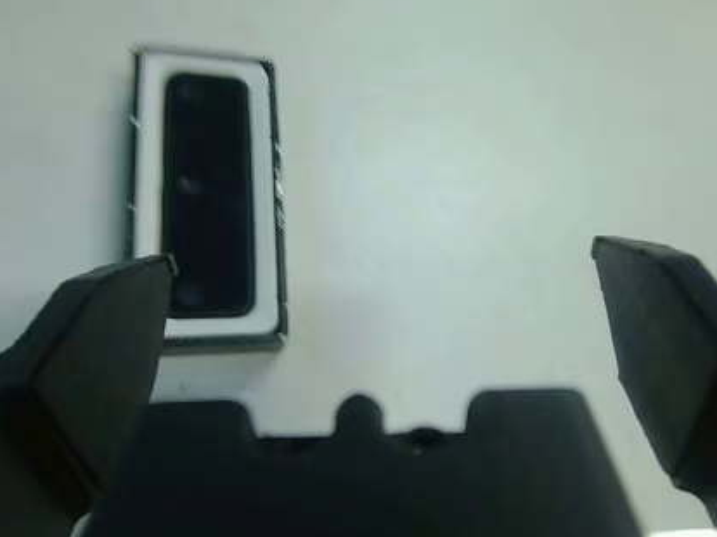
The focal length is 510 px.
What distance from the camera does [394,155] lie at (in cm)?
23.1

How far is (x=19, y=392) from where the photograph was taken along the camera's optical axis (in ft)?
0.236

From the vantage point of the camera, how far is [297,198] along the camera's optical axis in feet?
0.697

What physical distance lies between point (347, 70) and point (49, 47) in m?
0.121

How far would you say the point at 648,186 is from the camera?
0.859ft

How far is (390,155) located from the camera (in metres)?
0.231

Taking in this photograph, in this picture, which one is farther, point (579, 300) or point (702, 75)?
point (702, 75)

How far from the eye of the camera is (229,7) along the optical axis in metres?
0.234

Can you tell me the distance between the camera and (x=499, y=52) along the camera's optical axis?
10.48 inches

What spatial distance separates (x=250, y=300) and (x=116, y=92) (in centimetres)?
10.7

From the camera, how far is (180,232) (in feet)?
0.576

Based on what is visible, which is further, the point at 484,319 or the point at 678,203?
the point at 678,203

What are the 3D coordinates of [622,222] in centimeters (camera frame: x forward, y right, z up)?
(25.0, 13.0, 2.3)

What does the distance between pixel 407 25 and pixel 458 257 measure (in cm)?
12.3

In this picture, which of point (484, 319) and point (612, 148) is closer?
point (484, 319)

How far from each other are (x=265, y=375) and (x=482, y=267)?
10.3cm

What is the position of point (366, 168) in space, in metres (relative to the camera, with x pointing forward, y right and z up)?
(0.225, 0.004, 0.044)
